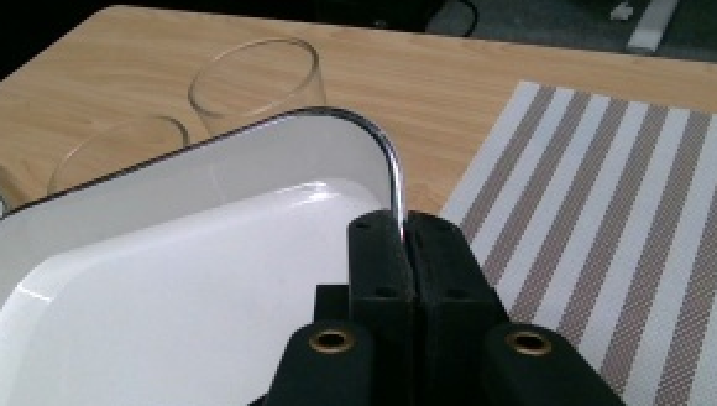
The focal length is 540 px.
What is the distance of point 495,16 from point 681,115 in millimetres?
1428

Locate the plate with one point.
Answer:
(139, 315)

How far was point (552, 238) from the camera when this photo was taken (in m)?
0.28

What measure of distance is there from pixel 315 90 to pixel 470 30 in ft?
4.73

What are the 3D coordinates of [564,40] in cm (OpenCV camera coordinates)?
(55.7, -43.6, 148.2)

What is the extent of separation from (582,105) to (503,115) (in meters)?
0.05

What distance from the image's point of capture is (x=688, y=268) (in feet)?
0.83

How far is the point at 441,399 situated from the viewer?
0.07 metres

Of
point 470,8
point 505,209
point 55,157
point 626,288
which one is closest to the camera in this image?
point 626,288

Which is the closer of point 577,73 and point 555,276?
point 555,276

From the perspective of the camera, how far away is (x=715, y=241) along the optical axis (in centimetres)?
26.0

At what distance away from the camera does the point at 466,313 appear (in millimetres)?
72

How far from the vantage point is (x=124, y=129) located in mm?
291

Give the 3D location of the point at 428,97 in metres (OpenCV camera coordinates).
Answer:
(0.050, -0.074, 0.388)

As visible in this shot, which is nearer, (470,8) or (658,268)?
(658,268)

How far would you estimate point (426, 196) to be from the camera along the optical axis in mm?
322

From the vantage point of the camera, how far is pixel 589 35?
147.6 cm

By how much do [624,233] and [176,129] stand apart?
235mm
